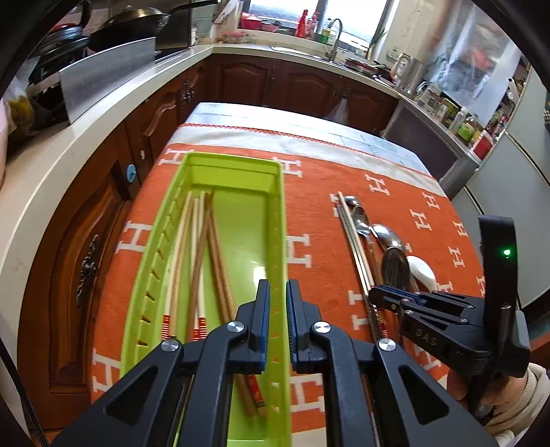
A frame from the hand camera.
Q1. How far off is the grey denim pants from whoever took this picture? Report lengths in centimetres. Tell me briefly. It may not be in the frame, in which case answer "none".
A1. none

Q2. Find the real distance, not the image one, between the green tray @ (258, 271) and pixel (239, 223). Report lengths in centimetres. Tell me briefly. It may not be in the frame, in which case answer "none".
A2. Just about 6.2 cm.

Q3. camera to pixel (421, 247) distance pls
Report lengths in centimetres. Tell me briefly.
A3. I'd say 28.6 cm.

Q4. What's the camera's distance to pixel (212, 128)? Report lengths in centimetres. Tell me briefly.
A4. Pixel (212, 128) sits about 35.1 cm away.

